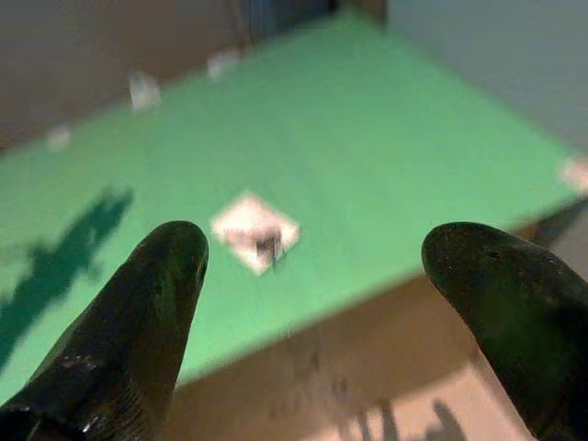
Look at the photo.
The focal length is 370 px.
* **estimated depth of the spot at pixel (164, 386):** 2.7 in
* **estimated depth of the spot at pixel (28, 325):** 13.0 in
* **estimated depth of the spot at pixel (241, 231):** 13.4 in
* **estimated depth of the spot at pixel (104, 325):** 2.4 in
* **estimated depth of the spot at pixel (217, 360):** 10.7 in
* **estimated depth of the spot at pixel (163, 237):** 3.5 in
